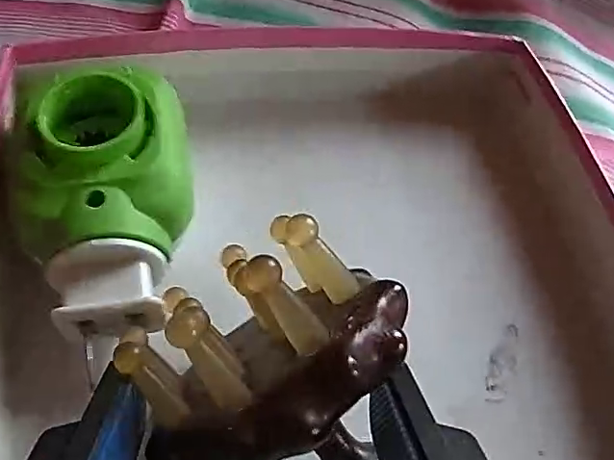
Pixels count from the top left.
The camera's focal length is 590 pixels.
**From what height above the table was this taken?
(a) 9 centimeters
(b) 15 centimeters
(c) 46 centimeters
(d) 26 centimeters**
b

